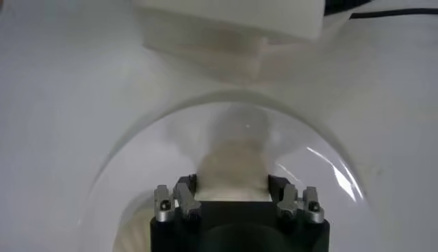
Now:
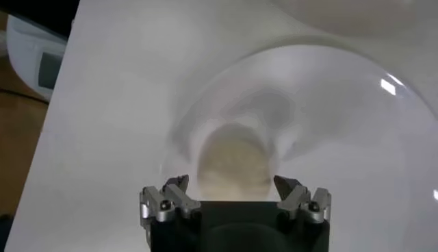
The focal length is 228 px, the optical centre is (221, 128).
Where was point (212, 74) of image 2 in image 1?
[125, 141]
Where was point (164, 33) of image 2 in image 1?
[72, 107]
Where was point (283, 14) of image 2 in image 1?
[188, 72]
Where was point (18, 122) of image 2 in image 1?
out of view
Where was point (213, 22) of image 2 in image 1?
[120, 90]
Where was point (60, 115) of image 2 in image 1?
out of view
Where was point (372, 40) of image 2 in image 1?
[274, 85]
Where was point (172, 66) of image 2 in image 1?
[83, 139]
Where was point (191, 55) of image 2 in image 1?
[102, 126]
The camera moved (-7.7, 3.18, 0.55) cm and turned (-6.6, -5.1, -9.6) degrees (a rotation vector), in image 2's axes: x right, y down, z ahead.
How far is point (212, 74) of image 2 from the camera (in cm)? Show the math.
Same point in image 1: (125, 141)
Lens distortion: small
Corrected for the turn = (125, 141) rotated by (6.6, 5.1, 9.6) degrees = (149, 101)
Shift in x = 149 − 212 = -63 px
Pixels from centre = 149 − 221 = -72 px
Depth = (focal length × move right − pixels from centre × move ahead) / shift = (228 × (-7.7) − (-72) × 0.55) / (-63) = (-1755.6 − (-39.6)) / (-63) = -1716 / (-63) = 27.2 cm
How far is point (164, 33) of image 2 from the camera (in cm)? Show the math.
Same point in image 1: (72, 107)
Lens distortion: small
Corrected for the turn = (72, 107) rotated by (6.6, 5.1, 9.6) degrees = (104, 60)
Shift in x = 104 − 164 = -60 px
Pixels from centre = 104 − 221 = -117 px
Depth = (focal length × move right − pixels from centre × move ahead) / shift = (228 × (-7.7) − (-117) × 0.55) / (-60) = (-1755.6 − (-64.35)) / (-60) = -1691.25 / (-60) = 28.2 cm
